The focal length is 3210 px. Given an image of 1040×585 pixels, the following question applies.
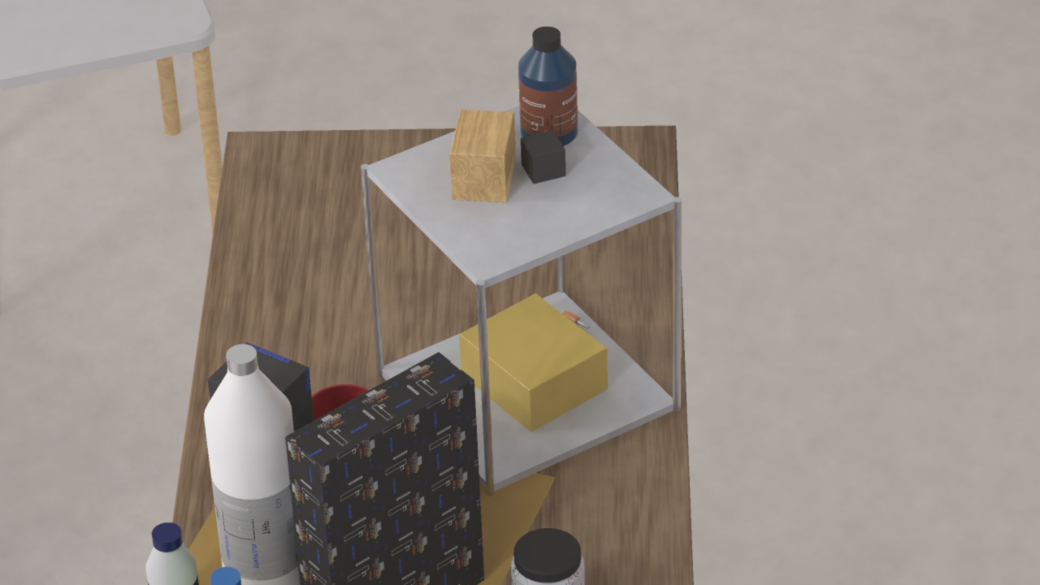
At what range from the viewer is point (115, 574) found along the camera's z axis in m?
4.636

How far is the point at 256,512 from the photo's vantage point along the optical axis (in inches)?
128.15

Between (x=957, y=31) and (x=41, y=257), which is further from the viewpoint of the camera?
(x=957, y=31)

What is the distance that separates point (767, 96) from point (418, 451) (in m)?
2.415

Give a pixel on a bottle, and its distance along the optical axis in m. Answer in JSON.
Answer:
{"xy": [171, 558], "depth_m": 3.219}

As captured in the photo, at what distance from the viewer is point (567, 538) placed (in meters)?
3.226

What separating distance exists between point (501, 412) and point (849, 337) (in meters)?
1.539

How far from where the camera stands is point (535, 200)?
11.093 feet

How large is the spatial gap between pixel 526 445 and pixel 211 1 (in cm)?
241.8

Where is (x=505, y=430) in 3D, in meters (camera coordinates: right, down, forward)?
(-0.016, 0.151, 3.529)

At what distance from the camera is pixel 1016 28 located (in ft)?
18.447

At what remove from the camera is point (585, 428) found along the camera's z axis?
138.87 inches

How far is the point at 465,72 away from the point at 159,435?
40.36 inches

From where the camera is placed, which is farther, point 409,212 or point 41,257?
point 41,257

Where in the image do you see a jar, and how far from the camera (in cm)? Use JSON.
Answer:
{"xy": [548, 559], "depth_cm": 320.4}

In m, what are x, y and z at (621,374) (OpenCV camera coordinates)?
(0.113, 0.092, 3.594)

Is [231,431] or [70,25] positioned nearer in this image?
[231,431]

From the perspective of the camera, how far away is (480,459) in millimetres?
3494

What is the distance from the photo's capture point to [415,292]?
12.250 ft
